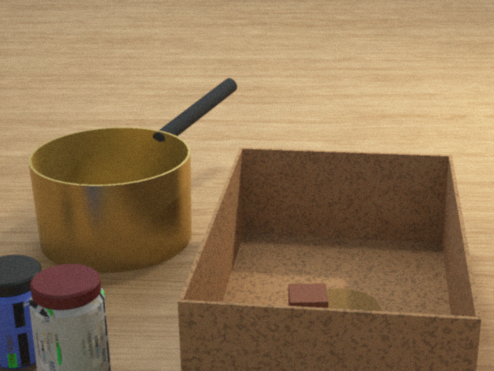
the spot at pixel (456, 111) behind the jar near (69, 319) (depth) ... 0.815 m.
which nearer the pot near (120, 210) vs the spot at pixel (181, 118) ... The pot near (120, 210).
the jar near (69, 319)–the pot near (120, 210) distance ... 0.269 m.
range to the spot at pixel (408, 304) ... 1.032 m.
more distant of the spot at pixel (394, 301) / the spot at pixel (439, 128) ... The spot at pixel (439, 128).
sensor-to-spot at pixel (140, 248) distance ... 1.112 m.
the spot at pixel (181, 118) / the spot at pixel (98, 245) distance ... 0.244 m.
